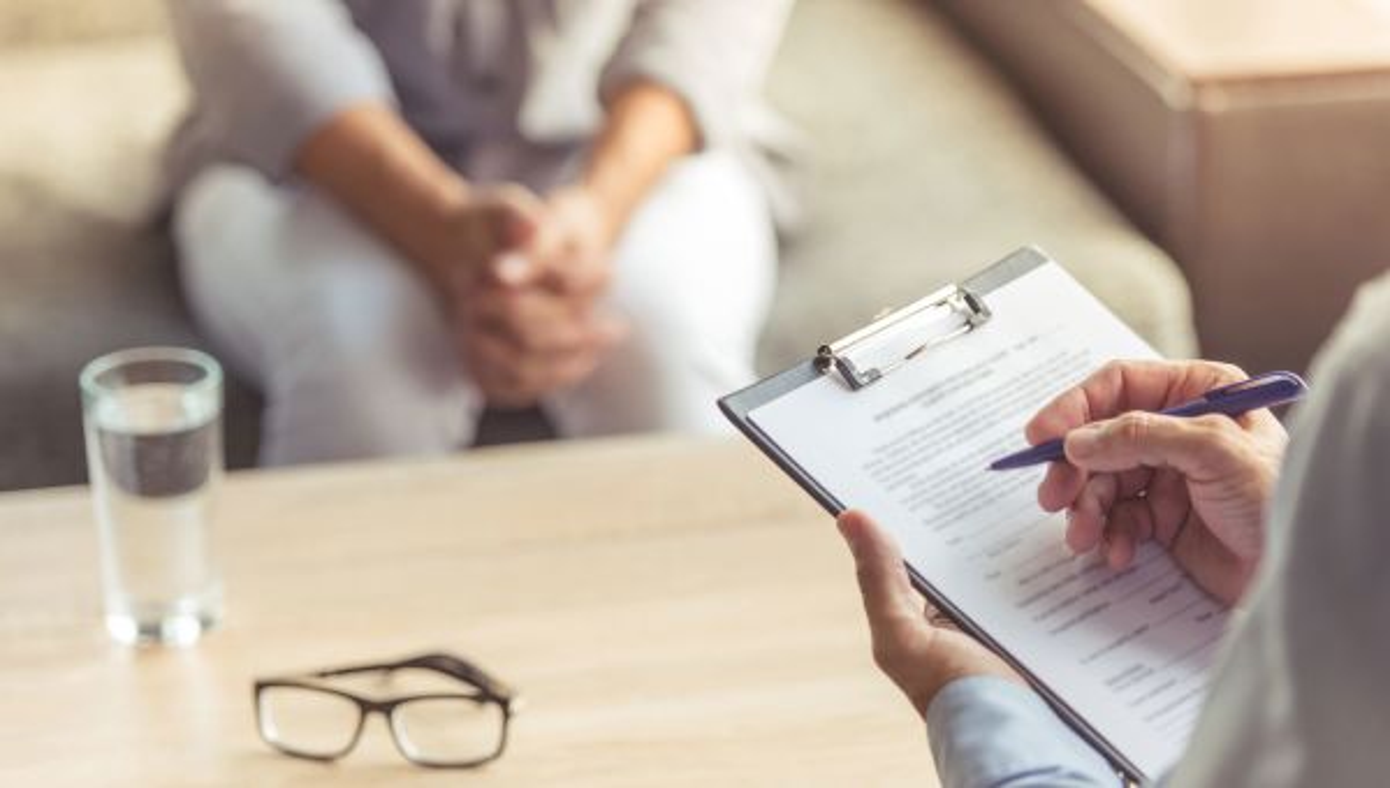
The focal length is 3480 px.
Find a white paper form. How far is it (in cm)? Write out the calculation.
Position in the image: (1004, 522)
Opposite edges: (906, 365), (1184, 745)
Size in pixels = sqrt((1184 - 906)^2 + (745 - 365)^2) = 471 px
Actual size: about 21.4 cm
Distance from the camera = focal length * actual size / size in pixels = 3480 * 21.4 / 471 = 158.1 cm
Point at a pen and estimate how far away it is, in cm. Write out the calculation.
Position in the image: (1191, 409)
Opposite edges: (990, 467), (1305, 383)
Size in pixels = sqrt((1305 - 990)^2 + (467 - 383)^2) = 326 px
Actual size: about 14.6 cm
Distance from the camera = focal length * actual size / size in pixels = 3480 * 14.6 / 326 = 155.9 cm
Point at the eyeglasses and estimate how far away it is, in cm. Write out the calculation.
Position in the image: (406, 714)
Opposite edges: (255, 712), (515, 712)
Size in pixels = 515 - 255 = 260 px
Actual size: about 13.3 cm
Distance from the camera = focal length * actual size / size in pixels = 3480 * 13.3 / 260 = 178.0 cm
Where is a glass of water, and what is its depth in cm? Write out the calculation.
Position in the image: (156, 490)
Opposite edges: (149, 348), (163, 643)
Size in pixels = sqrt((163 - 149)^2 + (643 - 348)^2) = 295 px
Actual size: about 15.9 cm
Distance from the camera = focal length * actual size / size in pixels = 3480 * 15.9 / 295 = 187.6 cm
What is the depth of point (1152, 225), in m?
2.621
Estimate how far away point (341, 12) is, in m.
2.499
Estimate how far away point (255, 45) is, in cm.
244.9
